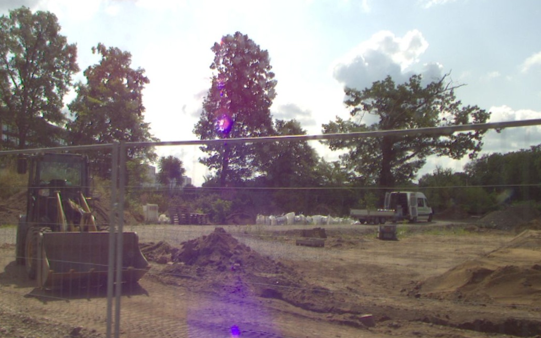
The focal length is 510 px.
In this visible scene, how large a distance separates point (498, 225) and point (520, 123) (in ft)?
159

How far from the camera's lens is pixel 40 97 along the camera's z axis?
230ft

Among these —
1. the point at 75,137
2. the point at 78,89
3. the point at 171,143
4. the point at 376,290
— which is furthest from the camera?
the point at 78,89

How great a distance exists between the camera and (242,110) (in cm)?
7127

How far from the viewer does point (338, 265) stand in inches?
697

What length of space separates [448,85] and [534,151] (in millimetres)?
61668

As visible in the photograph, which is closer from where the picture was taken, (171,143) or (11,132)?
(171,143)

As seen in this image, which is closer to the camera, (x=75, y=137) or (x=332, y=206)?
(x=332, y=206)

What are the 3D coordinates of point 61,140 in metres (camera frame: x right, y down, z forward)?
(-28.22, -3.75, 67.31)

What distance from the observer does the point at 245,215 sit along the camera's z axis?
45526 mm

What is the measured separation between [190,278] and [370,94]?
65668 millimetres

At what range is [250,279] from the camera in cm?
1058

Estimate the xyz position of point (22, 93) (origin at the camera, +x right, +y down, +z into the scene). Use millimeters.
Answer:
(-32524, -9562, 65234)

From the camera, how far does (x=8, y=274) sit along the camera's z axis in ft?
32.0

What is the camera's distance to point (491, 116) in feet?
198

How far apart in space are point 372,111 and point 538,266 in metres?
53.0

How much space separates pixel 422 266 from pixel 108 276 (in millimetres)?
12638

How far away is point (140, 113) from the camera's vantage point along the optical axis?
69.4 metres

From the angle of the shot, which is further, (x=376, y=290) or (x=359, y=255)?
(x=359, y=255)

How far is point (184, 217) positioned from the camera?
32.0m

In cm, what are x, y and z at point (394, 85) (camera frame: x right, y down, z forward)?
(1624, -1057, 7063)

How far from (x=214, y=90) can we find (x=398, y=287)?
52.2 metres

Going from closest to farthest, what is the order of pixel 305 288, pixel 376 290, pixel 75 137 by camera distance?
pixel 305 288
pixel 376 290
pixel 75 137
